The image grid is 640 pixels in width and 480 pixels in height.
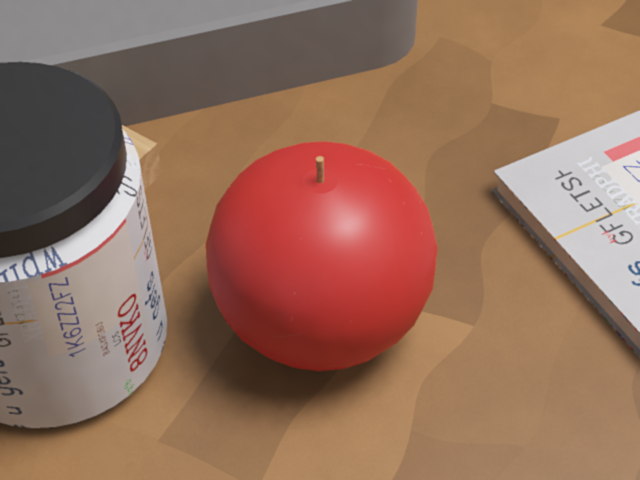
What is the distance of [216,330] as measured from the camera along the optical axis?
44.7cm

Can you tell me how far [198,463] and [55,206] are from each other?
11.3cm

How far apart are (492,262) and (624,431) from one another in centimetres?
8.8

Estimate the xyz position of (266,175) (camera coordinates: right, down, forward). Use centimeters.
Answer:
(-1.8, -2.2, 39.9)

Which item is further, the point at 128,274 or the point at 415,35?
the point at 415,35

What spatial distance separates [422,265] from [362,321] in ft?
0.095

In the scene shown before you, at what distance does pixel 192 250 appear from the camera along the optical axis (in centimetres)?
47.4

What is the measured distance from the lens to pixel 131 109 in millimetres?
516

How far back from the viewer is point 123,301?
38.8cm

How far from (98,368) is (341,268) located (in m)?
0.090

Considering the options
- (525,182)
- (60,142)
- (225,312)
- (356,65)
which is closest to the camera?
(60,142)

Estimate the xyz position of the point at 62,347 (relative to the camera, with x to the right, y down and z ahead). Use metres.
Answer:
(-0.083, 0.035, 0.382)

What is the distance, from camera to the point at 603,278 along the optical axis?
0.446 metres

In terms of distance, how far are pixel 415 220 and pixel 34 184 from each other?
0.127 meters

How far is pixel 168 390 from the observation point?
42.9cm

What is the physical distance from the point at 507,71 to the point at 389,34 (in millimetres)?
58

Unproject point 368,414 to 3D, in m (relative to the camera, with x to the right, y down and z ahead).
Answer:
(0.017, 0.062, 0.421)

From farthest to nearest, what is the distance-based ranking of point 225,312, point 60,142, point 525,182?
point 525,182
point 225,312
point 60,142

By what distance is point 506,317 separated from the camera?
449 millimetres

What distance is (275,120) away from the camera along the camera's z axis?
0.524 metres

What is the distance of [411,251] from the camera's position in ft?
1.291
